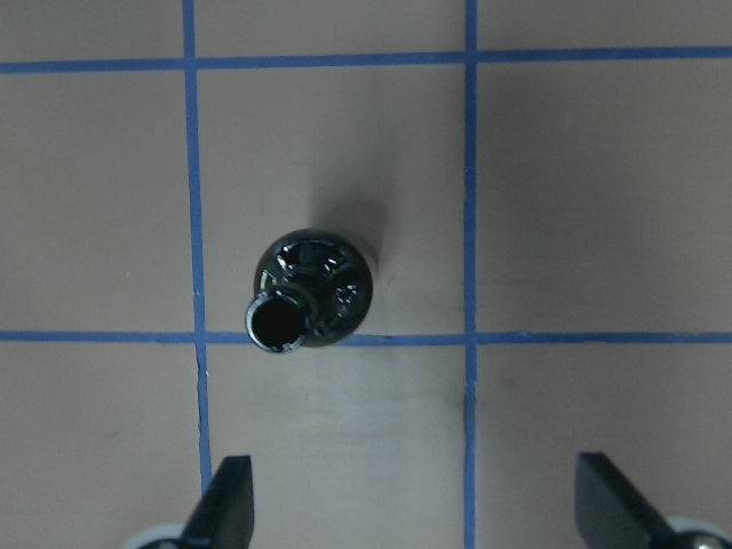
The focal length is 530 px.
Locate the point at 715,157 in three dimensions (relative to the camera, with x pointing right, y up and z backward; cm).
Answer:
(29.1, 9.8, -44.5)

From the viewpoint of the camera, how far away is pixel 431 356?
0.471 m

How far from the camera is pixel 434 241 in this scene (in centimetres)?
46.1

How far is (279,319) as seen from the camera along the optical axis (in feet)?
0.726

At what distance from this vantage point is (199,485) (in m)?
0.492

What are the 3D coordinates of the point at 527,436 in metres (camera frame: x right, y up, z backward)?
(0.141, -0.146, -0.475)

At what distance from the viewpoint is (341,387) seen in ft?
1.565

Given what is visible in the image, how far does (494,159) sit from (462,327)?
0.148 meters

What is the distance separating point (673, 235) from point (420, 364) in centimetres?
24.4

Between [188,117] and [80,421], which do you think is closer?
[188,117]

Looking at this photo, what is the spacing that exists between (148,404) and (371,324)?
0.718 ft

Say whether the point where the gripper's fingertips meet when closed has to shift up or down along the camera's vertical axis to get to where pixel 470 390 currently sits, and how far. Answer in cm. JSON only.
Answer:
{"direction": "down", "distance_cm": 4.6}

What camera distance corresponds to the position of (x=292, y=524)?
0.492m

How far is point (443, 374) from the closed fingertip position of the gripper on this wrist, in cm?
31.8

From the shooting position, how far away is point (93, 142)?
18.30 inches

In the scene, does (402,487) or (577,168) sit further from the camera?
(402,487)

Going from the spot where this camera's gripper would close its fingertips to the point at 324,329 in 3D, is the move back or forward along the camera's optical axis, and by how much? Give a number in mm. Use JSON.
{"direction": "forward", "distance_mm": 140}

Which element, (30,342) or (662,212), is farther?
(30,342)

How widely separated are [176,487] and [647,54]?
0.565 m

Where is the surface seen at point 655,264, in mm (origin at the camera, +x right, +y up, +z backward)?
(245, 7, -455)

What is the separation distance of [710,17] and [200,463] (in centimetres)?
58.8

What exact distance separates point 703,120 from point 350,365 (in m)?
0.366

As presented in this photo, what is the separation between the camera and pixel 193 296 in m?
0.475

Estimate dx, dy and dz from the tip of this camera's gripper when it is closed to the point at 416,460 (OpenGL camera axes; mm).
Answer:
(30, -112, -320)

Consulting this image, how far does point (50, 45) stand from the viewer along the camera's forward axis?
1.502ft
